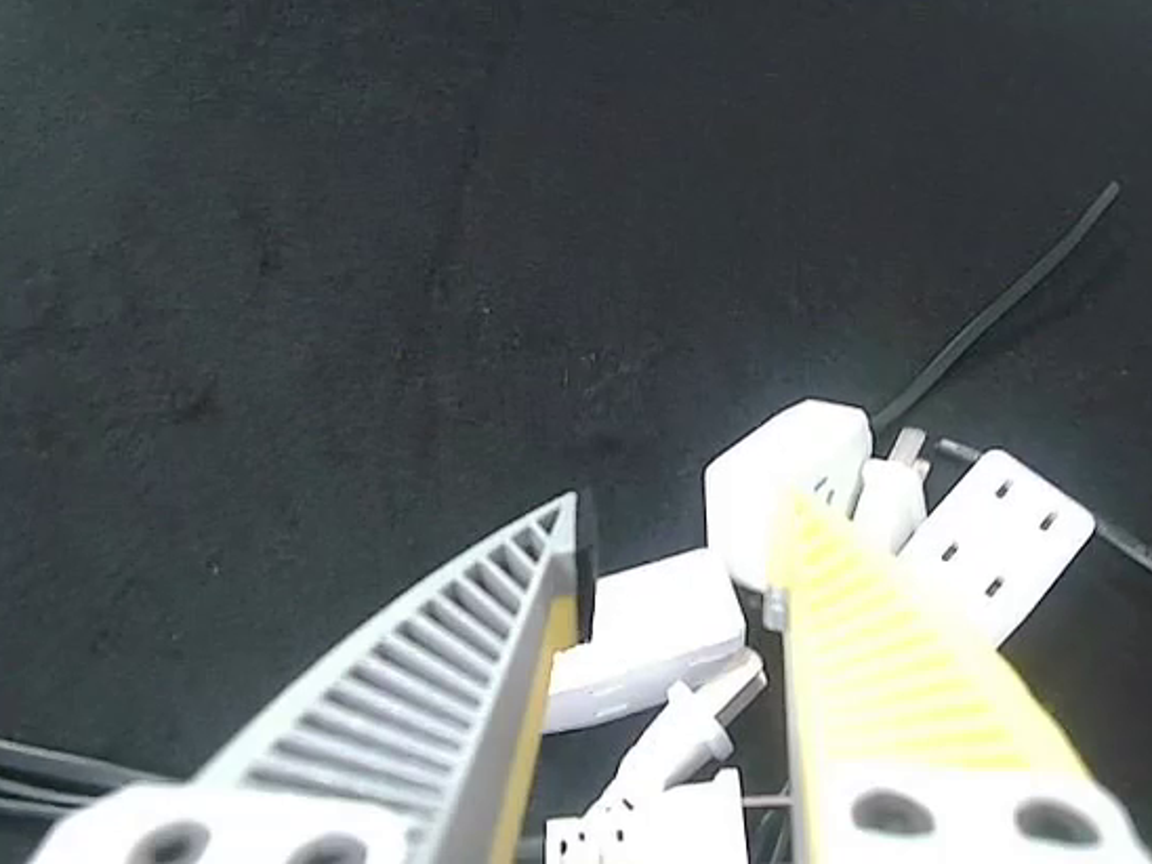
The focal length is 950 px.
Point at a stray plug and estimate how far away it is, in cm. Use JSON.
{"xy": [692, 713], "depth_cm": 19.7}
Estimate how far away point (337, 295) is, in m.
0.280
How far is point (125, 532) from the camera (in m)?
0.234
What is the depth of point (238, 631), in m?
0.221
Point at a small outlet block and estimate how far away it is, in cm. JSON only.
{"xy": [644, 631], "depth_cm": 19.7}
